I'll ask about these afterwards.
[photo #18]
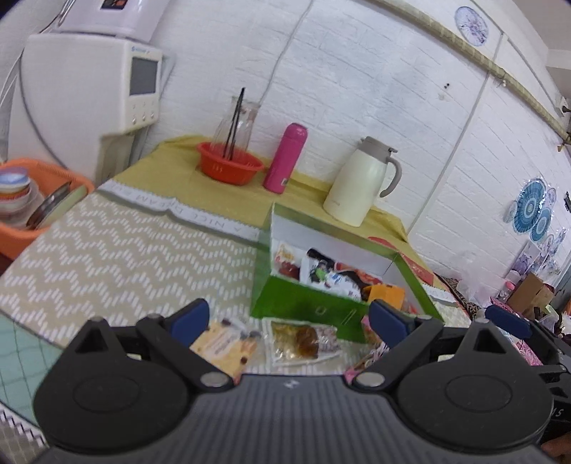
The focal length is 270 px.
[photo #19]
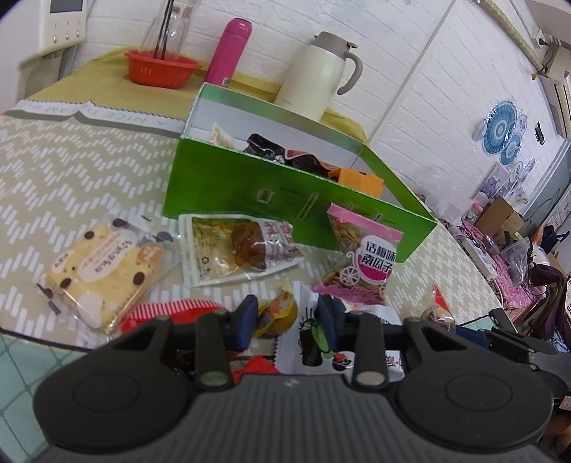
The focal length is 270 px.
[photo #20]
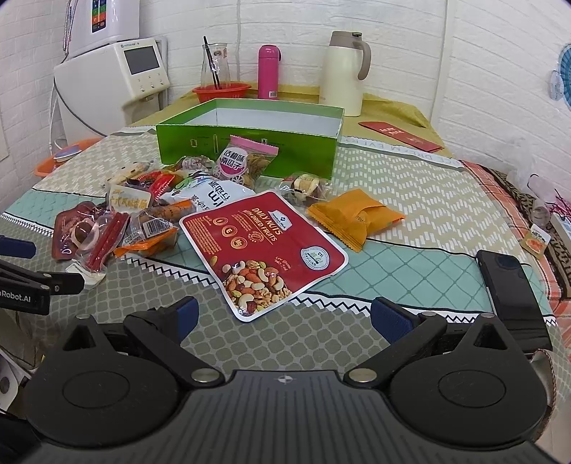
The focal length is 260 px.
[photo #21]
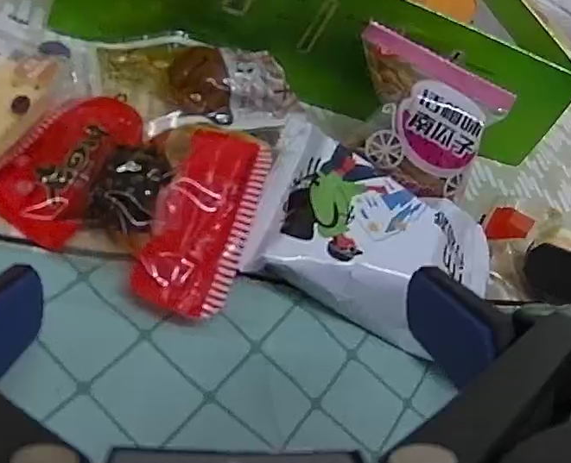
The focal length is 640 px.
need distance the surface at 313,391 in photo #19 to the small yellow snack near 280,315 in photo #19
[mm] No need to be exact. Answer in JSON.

{"answer_mm": 88}

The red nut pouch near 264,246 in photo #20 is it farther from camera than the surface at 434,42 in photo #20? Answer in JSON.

{"answer": false}

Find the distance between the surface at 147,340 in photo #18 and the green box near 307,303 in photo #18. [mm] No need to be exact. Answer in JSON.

{"answer_mm": 232}

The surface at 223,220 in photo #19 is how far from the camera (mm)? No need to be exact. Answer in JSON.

{"answer_mm": 196}

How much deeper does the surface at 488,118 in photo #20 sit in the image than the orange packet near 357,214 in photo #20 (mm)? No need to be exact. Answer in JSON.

{"answer_mm": 416}

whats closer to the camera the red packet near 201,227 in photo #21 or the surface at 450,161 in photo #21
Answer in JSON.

{"answer": "red packet near 201,227 in photo #21"}

